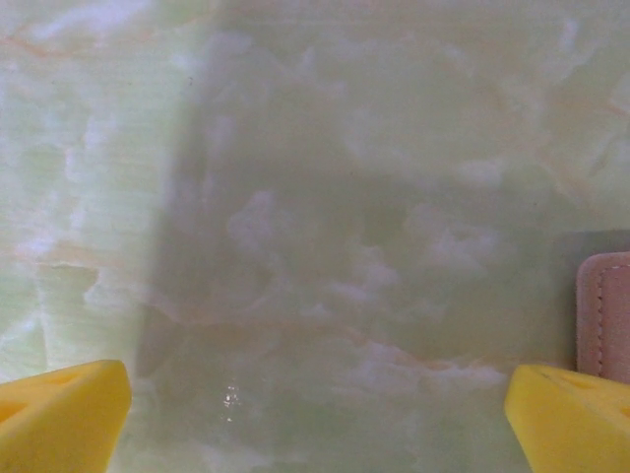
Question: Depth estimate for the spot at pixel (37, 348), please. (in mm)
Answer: About 98 mm.

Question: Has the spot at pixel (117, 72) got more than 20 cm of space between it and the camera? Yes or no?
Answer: No.

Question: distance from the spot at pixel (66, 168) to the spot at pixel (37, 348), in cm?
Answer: About 4.7 cm.

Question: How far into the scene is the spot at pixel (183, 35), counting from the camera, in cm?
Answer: About 9.2 cm.

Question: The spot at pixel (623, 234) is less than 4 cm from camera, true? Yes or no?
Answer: No.

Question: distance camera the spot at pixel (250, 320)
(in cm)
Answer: About 9.5 cm.

